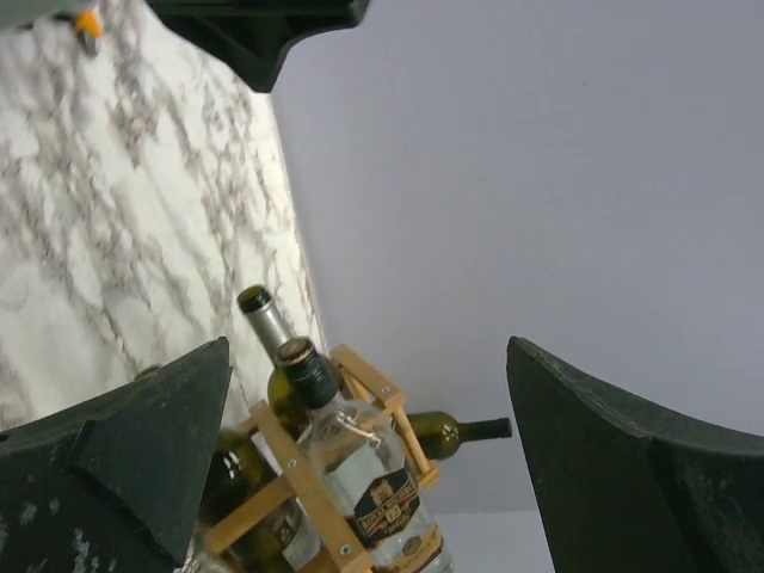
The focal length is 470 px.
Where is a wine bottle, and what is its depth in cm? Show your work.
Location: (351, 444)
Edges: (323, 483), (399, 439)
Apparent size = √((399 - 323)² + (483 - 439)²) = 88 px
Physical size ≈ 6.5 cm
Distance = focal length × physical size / apparent size = 470 × 6.5 / 88 = 34.7 cm
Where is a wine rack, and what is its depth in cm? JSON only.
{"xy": [343, 554], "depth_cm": 30.9}
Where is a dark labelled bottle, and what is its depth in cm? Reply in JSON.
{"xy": [282, 542], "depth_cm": 43.4}
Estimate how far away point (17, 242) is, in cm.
37.5
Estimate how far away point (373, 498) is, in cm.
35.3
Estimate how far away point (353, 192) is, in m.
0.80
